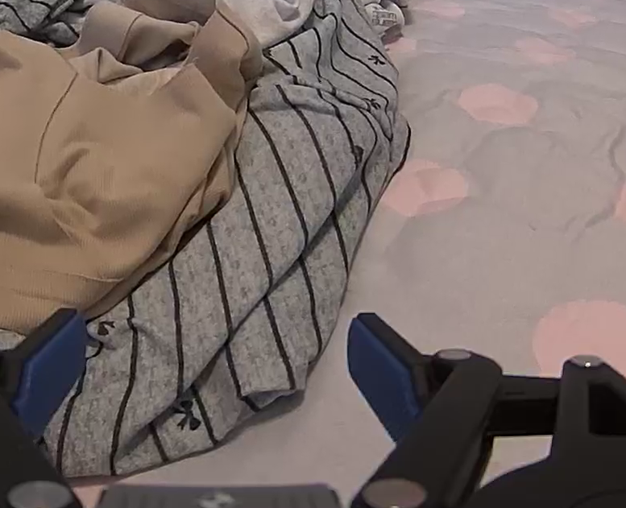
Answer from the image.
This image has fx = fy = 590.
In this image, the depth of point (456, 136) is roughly 44.6 centimetres.
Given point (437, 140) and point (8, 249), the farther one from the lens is point (437, 140).
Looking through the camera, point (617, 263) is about 33.2 centimetres away.
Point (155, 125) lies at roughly 34.8 centimetres from the camera.
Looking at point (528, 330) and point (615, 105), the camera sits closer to point (528, 330).
